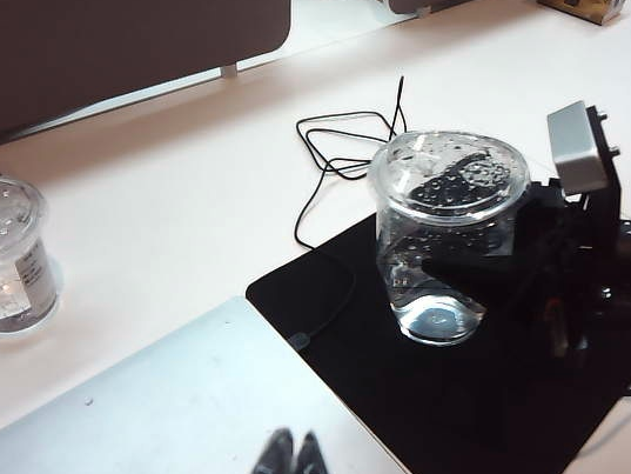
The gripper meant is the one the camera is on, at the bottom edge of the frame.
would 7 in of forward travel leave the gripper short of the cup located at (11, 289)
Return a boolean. True
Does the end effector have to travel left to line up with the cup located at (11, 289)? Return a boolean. True
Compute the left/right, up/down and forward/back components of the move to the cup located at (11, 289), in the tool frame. Left 9.6 in, then down 5.8 in, then forward 10.4 in
